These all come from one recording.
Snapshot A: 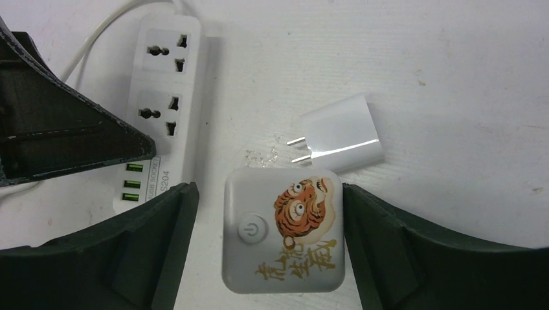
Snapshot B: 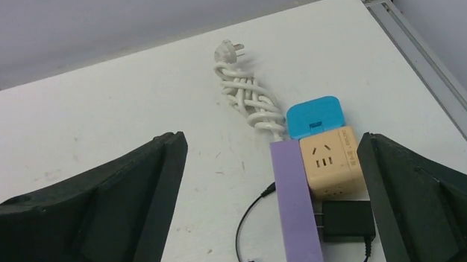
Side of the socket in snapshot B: right.
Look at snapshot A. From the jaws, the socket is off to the left as seen in the photo.
